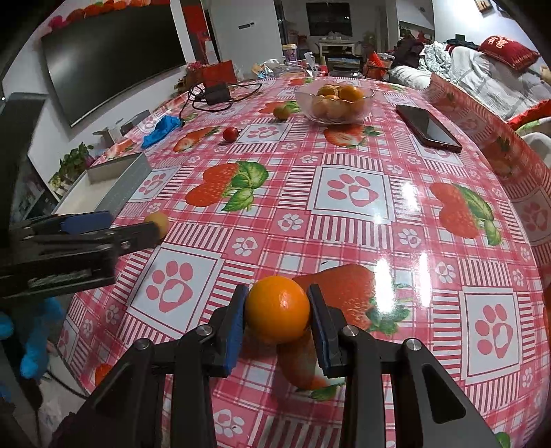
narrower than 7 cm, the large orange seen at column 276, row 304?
Yes.

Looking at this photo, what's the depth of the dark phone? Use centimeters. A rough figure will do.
25

